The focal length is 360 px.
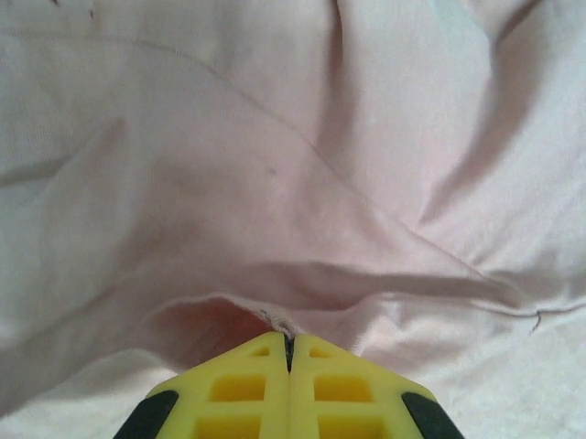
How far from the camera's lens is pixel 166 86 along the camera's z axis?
11.2cm

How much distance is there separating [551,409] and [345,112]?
0.545 feet

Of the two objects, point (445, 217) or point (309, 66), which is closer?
point (309, 66)

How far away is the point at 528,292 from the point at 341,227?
84 mm

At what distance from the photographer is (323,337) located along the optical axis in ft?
0.409

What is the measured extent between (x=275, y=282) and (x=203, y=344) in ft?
0.106

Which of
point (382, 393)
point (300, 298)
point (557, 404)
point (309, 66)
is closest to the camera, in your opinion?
point (382, 393)

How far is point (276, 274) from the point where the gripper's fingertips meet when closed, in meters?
0.037

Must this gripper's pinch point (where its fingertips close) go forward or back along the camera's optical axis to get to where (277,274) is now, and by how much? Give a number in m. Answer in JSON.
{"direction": "forward", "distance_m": 0.033}

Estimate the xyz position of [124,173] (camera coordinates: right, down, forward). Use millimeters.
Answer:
(-53, -16, 117)

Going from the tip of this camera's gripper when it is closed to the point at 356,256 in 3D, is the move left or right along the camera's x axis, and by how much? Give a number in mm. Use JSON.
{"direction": "right", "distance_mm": 24}

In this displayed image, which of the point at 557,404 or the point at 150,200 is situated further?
the point at 557,404

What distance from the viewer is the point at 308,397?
0.209 feet

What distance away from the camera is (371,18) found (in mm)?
98

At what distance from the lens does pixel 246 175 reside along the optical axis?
0.119 meters

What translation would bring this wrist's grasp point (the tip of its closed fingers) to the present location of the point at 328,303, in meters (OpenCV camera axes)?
(0.014, -0.005, 0.037)

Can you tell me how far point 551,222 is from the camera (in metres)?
0.145

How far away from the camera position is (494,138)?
0.134 m

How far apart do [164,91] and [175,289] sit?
0.213 ft

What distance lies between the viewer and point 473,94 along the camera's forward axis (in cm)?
13.0

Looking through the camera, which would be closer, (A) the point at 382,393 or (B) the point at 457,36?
(A) the point at 382,393

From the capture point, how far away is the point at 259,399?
74 millimetres

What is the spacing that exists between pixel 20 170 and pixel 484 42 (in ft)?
0.551

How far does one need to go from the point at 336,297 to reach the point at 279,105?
0.069 metres

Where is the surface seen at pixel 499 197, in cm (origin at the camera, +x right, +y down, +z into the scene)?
(8.2, -1.0, 13.8)

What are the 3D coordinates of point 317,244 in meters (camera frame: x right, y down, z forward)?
(0.011, 0.008, 0.126)

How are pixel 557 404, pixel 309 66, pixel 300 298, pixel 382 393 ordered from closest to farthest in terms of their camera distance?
pixel 382 393 < pixel 309 66 < pixel 300 298 < pixel 557 404
